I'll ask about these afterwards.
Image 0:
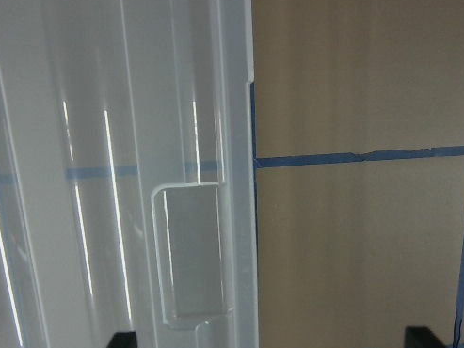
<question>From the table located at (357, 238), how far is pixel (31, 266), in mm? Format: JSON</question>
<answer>{"estimate_mm": 333}</answer>
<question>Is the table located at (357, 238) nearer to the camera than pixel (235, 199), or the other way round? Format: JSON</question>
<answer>{"estimate": "pixel (235, 199)"}</answer>
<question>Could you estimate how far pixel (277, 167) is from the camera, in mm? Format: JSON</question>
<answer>{"estimate_mm": 432}</answer>
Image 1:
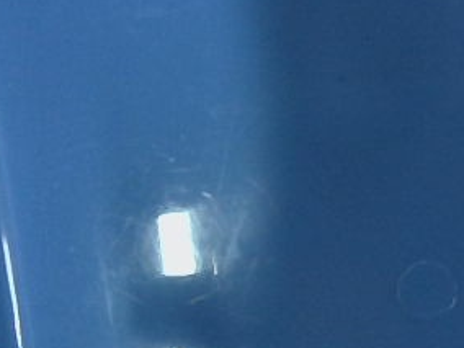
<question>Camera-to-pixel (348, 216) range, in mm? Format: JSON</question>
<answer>{"estimate_mm": 194}</answer>
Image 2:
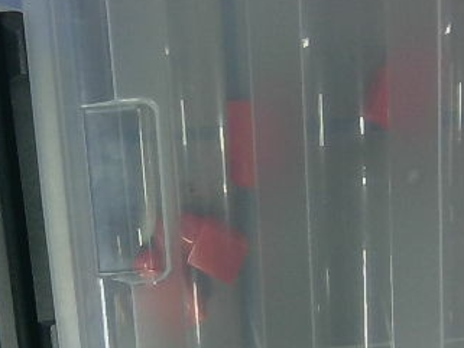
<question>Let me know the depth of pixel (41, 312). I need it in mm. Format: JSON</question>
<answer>{"estimate_mm": 320}</answer>
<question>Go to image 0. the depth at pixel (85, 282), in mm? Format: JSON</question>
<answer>{"estimate_mm": 441}</answer>
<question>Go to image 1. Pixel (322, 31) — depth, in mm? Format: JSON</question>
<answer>{"estimate_mm": 191}</answer>
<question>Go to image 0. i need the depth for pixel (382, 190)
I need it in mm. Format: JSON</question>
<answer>{"estimate_mm": 450}</answer>
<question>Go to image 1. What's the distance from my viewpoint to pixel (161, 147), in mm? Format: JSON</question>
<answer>{"estimate_mm": 195}</answer>
